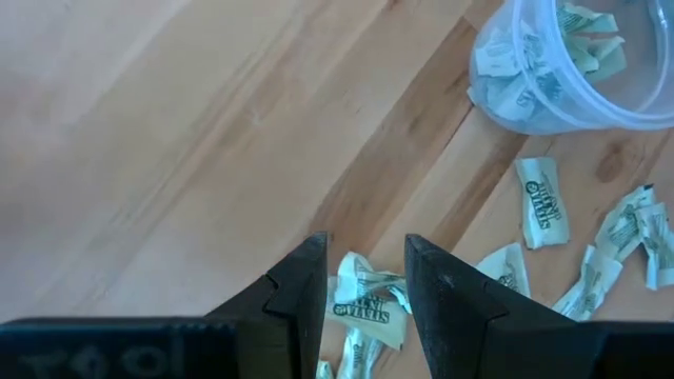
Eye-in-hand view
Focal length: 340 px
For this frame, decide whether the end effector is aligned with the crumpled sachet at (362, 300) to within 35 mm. No
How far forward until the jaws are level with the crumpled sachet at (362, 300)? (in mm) Roughly 73 mm ahead of the tips.
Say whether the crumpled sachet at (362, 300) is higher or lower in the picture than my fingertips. In the picture, the crumpled sachet at (362, 300) appears lower than the fingertips.
